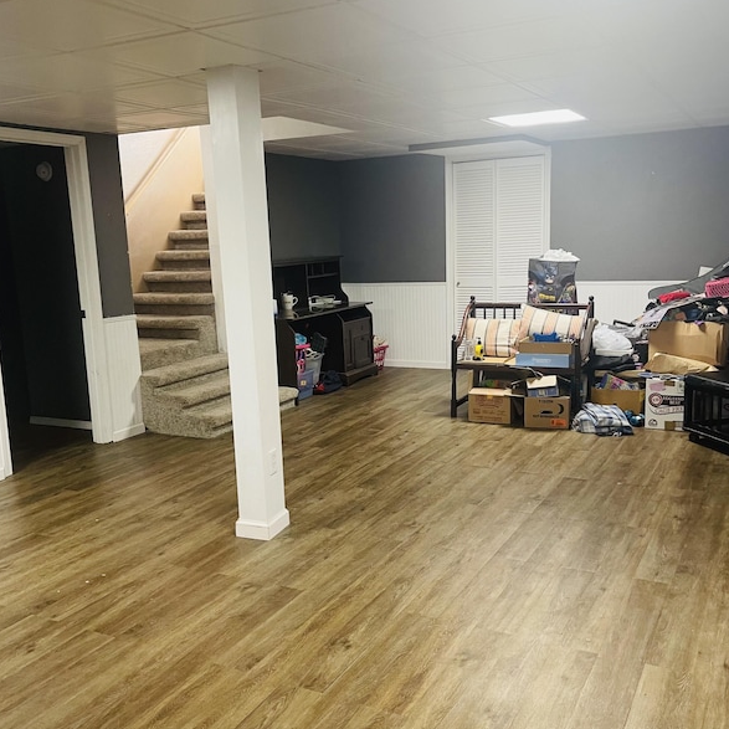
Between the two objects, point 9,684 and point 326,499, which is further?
point 326,499

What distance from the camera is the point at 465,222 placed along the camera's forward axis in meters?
8.05

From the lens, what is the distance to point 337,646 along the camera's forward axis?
279cm

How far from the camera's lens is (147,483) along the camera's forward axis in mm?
4722

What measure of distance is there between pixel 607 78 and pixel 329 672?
3.38 meters

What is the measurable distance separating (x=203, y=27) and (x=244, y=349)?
1477mm

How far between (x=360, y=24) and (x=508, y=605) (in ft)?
7.78

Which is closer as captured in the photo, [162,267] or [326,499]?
[326,499]

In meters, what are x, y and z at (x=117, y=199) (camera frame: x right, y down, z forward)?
(-1.93, -1.29, 5.74)

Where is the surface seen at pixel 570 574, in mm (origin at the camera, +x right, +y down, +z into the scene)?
(920, 937, 3292)

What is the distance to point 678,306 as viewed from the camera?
5.77 meters

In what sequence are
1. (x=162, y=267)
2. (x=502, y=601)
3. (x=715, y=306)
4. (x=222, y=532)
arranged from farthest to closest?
(x=162, y=267)
(x=715, y=306)
(x=222, y=532)
(x=502, y=601)

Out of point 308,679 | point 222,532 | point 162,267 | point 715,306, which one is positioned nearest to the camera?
point 308,679

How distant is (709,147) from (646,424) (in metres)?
2.99

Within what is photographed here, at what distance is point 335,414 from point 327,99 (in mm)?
2840

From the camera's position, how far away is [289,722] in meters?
2.36

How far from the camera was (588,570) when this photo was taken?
332 centimetres

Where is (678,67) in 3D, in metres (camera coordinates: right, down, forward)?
(1.65, -1.56, 3.85)

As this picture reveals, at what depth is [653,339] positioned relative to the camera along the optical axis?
5849 millimetres

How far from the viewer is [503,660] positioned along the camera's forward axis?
2.65 m

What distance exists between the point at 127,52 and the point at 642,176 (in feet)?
18.0

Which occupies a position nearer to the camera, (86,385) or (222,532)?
(222,532)

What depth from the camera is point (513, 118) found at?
5.59m
